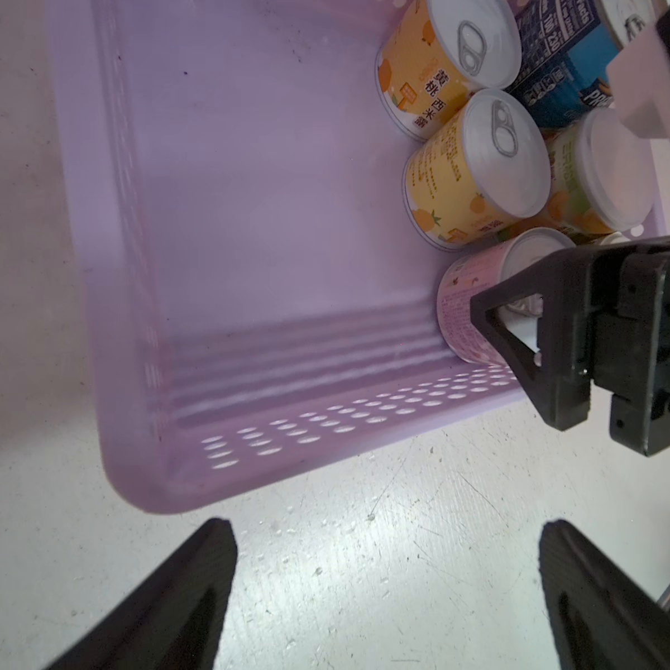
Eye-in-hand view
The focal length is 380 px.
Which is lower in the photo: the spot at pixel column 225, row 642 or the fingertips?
The spot at pixel column 225, row 642 is lower in the photo.

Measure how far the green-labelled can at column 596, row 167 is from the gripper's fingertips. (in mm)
236 mm.

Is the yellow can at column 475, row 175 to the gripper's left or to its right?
From what I can see, right.

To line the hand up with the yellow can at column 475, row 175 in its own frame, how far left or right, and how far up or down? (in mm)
Move 51 mm right and 65 mm up.

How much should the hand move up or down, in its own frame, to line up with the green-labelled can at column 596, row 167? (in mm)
You'd move 67 mm up.

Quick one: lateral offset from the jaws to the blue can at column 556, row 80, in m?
It comes to 0.109 m right.

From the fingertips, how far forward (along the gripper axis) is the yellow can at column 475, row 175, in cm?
I'd say 16.3 cm.

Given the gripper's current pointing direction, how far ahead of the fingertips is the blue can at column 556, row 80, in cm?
Roughly 21.7 cm ahead of the tips.

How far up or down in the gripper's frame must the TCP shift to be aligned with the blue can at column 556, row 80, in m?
You'd move 0.113 m up.

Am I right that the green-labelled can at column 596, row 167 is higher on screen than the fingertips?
Yes.

